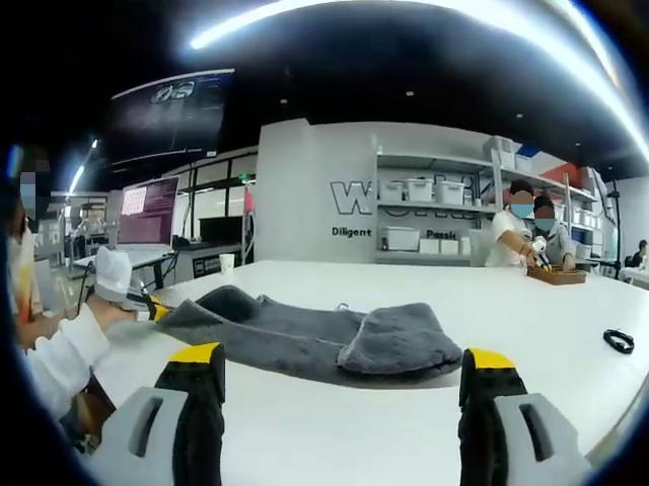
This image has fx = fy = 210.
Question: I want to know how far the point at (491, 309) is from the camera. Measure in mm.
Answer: ~453 millimeters

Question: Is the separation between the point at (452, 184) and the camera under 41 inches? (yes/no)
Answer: no

